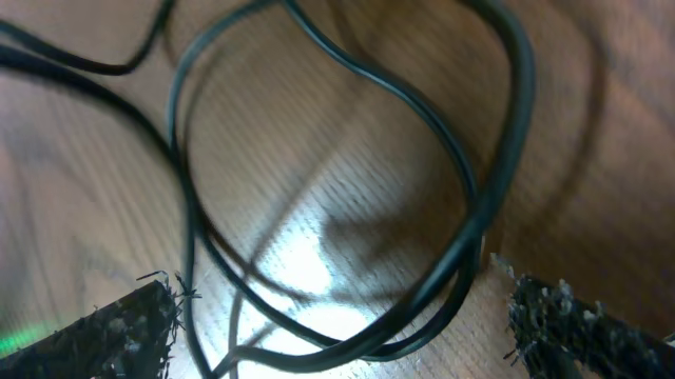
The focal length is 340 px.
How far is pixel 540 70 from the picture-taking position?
0.112 metres

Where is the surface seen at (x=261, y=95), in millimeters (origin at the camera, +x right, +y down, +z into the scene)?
(-33, -41, 152)

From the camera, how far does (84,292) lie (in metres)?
0.196

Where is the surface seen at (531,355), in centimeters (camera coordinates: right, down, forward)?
(4.8, 4.1, 8.3)

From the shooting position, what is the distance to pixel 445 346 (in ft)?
0.405

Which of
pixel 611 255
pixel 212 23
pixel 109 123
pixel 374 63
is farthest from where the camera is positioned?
pixel 109 123

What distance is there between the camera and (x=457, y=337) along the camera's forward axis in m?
0.122

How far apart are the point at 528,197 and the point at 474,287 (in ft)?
0.119

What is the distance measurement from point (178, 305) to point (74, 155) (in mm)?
112

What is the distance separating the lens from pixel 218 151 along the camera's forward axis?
6.33 inches

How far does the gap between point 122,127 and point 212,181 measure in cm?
6.8

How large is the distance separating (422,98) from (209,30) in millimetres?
108

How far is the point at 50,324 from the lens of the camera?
208 millimetres

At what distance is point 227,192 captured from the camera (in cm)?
15.9

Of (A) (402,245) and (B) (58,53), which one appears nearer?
(A) (402,245)

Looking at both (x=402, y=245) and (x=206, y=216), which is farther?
(x=206, y=216)

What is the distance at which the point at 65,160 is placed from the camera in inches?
7.95
